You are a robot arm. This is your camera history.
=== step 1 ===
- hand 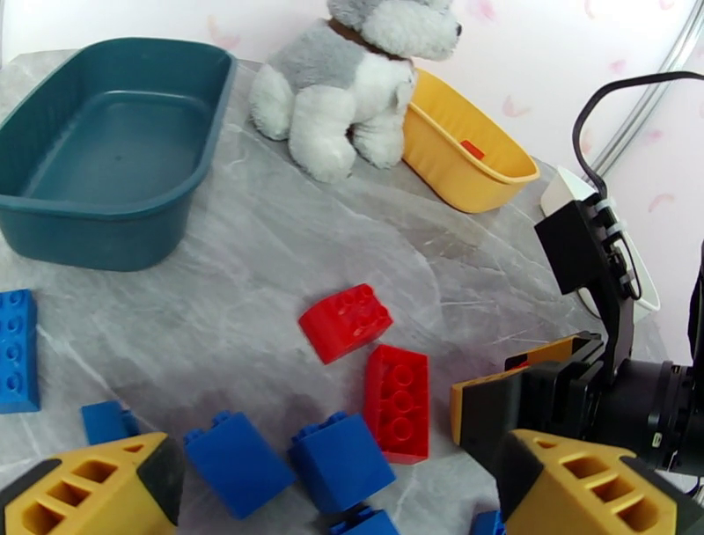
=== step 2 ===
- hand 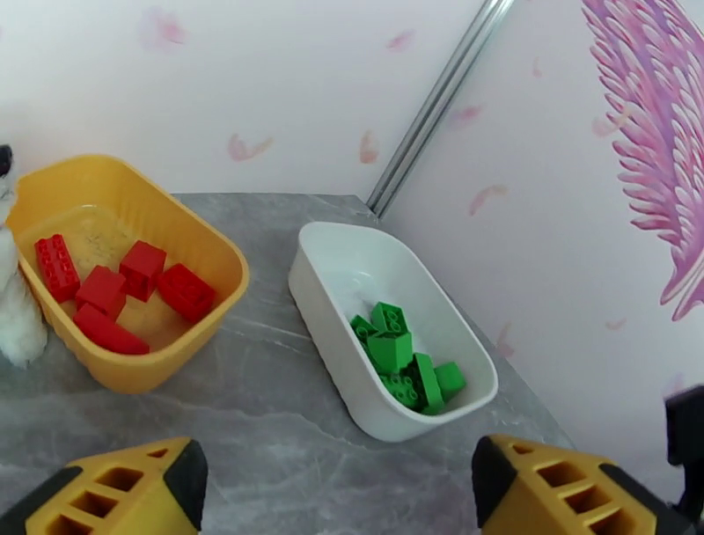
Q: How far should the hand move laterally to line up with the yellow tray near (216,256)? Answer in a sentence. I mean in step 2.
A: Measured sideways from the fingers, the position of the yellow tray near (216,256) is 11.0 centimetres left.
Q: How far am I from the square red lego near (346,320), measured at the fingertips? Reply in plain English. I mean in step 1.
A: Distance from the fingertips to the square red lego near (346,320): 12.4 centimetres.
